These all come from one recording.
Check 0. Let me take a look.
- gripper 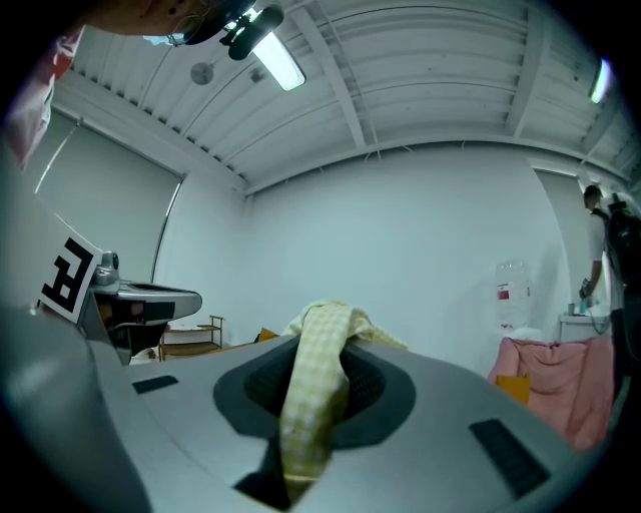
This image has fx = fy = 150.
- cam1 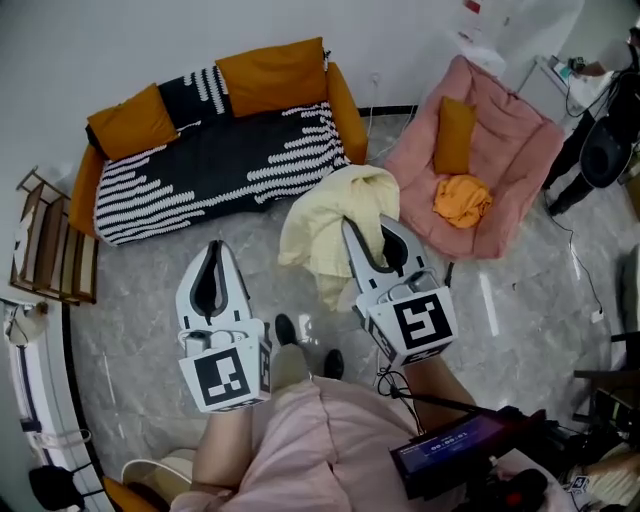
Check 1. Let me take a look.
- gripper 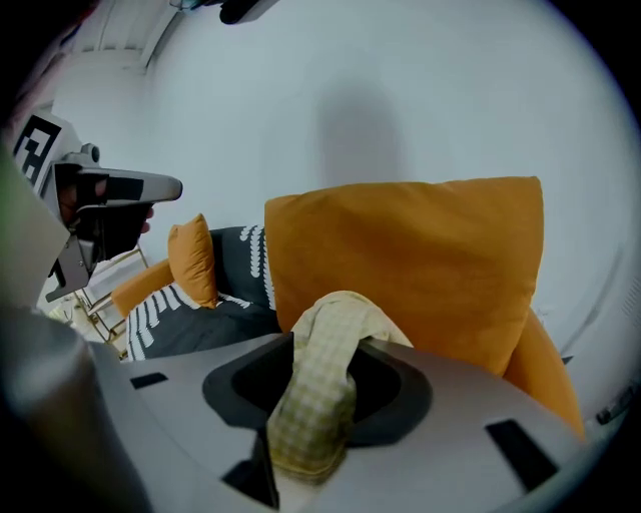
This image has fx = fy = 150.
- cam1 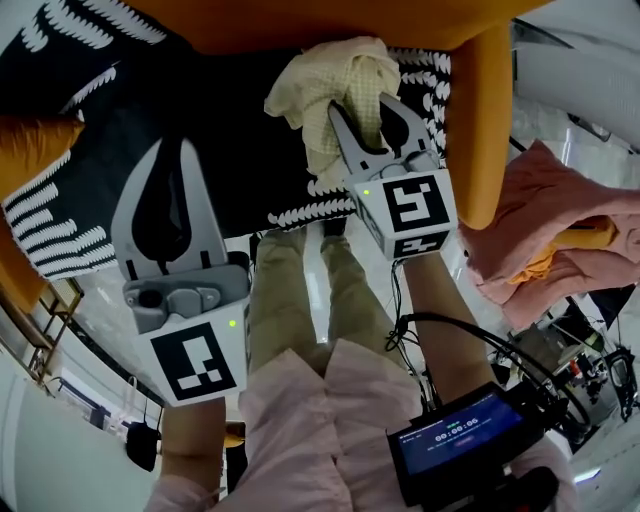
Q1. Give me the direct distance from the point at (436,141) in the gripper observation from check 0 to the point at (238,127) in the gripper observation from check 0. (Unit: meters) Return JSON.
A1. {"result_m": 2.035}

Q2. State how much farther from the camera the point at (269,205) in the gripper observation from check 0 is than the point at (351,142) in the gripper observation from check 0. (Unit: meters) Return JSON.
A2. {"result_m": 0.533}

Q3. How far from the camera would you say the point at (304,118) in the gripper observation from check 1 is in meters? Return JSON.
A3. {"result_m": 0.294}

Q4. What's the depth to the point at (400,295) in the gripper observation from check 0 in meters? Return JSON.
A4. {"result_m": 1.052}

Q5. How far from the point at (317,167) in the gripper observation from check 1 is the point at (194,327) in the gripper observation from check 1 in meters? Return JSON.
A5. {"result_m": 0.629}

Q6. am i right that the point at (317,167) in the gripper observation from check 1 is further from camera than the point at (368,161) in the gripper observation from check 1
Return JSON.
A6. {"result": true}

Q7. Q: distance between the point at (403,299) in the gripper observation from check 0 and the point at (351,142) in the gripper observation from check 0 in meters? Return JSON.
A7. {"result_m": 1.614}

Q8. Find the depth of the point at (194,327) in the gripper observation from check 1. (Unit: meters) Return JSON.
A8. {"result_m": 0.398}

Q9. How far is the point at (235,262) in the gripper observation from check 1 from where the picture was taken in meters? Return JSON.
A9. {"result_m": 0.506}

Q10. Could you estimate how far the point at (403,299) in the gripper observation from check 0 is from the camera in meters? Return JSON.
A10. {"result_m": 1.035}

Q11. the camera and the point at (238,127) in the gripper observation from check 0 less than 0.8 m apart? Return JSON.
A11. {"result": false}

